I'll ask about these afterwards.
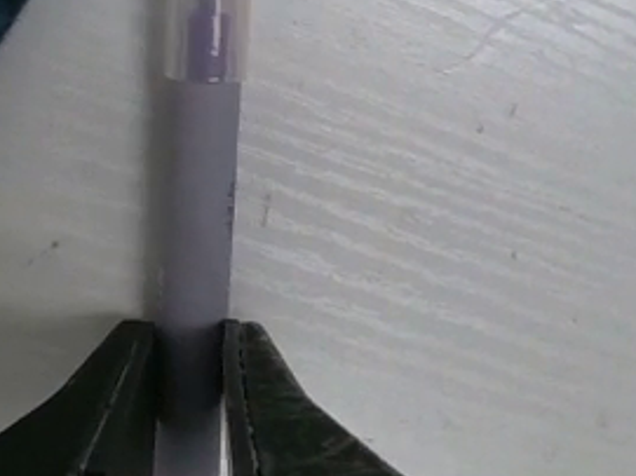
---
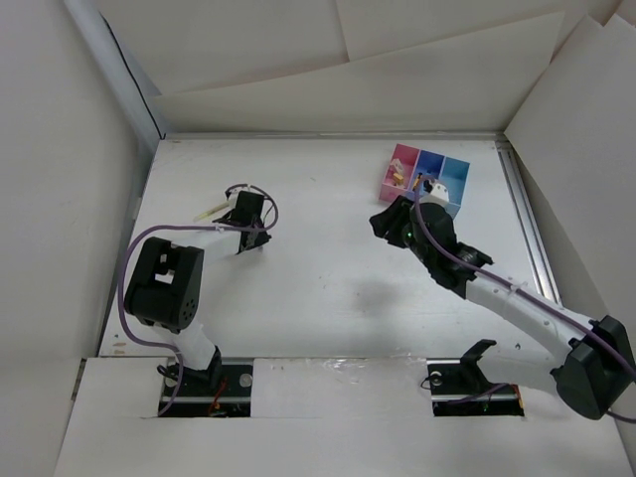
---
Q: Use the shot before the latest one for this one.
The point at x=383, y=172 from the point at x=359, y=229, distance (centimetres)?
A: Approx. 1.0 centimetres.
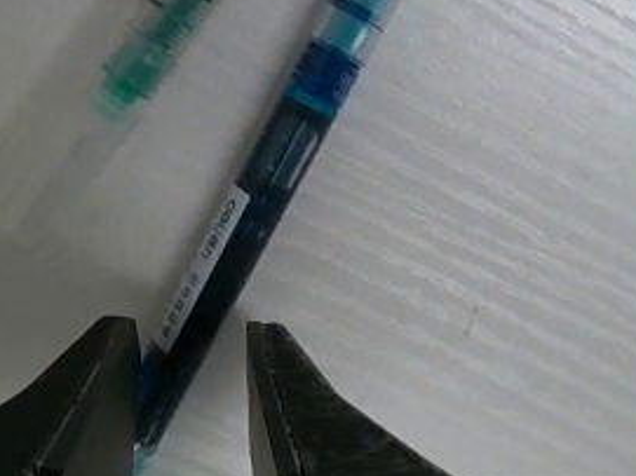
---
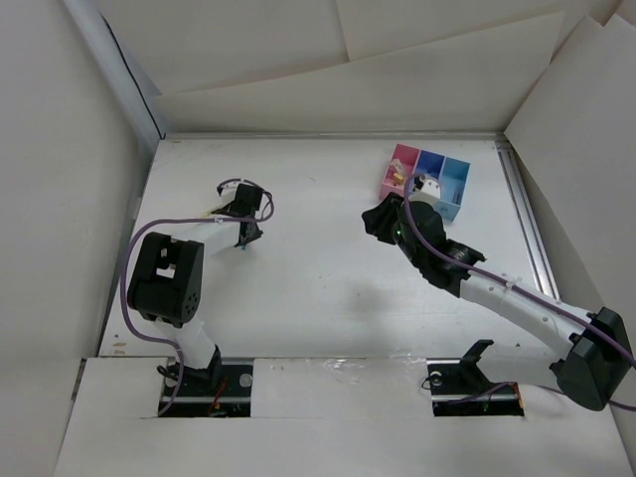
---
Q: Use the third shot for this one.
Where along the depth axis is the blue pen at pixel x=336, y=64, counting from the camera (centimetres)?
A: Approx. 14.4 centimetres.
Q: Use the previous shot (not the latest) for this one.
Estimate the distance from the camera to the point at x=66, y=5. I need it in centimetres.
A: Approx. 14.3 centimetres.
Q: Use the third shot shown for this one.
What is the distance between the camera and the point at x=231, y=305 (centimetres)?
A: Approx. 15.6 centimetres.
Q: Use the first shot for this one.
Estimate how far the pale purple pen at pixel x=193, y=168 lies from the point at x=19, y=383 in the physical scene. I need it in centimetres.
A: Approx. 4.6 centimetres.
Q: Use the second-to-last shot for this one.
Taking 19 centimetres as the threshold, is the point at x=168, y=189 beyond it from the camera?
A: No.
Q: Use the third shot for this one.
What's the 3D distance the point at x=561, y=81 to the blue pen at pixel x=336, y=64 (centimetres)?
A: Approx. 3.8 centimetres.
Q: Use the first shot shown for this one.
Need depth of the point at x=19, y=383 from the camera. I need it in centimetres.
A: Approx. 14.7 centimetres.
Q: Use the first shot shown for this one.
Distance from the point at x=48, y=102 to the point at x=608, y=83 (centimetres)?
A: Approx. 9.3 centimetres.
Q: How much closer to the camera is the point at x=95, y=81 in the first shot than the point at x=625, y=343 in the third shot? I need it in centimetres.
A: 2.8 centimetres.
